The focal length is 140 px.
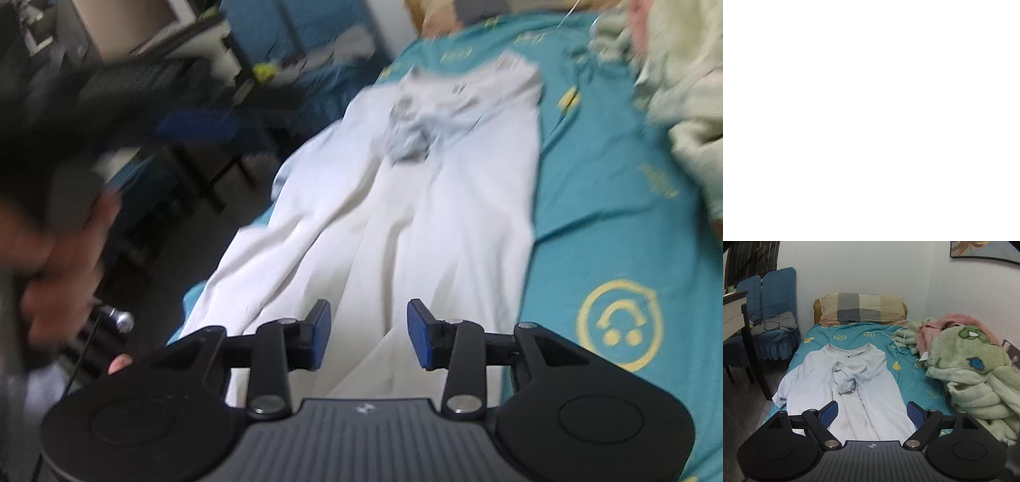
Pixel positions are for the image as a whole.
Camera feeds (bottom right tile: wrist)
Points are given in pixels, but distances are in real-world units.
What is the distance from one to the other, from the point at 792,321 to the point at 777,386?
54.8 cm

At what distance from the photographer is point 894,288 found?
3.781 ft

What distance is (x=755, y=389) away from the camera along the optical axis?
84.9 centimetres

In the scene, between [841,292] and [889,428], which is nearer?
[889,428]

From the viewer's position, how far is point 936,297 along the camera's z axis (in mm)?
1109

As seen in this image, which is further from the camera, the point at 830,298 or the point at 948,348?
the point at 830,298

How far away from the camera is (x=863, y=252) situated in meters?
0.904

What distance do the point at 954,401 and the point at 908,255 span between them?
1333mm

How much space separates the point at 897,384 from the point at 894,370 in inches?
4.47

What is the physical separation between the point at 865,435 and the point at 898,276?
1.335m

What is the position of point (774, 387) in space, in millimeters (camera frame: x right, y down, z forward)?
(-808, 141, 918)

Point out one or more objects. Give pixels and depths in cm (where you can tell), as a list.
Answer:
- checked pillow (860,308): 98.1 cm
- white cable (883,330)
- pale blue-white shirt (842,381): 43.6 cm
- dark table (740,315)
- teal bedsheet (912,374): 57.4 cm

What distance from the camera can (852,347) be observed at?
2.265ft

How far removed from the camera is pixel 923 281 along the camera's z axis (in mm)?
1142

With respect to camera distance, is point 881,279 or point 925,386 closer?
point 925,386

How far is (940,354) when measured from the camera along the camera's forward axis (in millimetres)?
477

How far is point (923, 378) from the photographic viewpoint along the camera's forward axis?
1.898ft

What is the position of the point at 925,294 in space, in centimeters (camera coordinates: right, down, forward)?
(55.0, -79.5, 122.9)
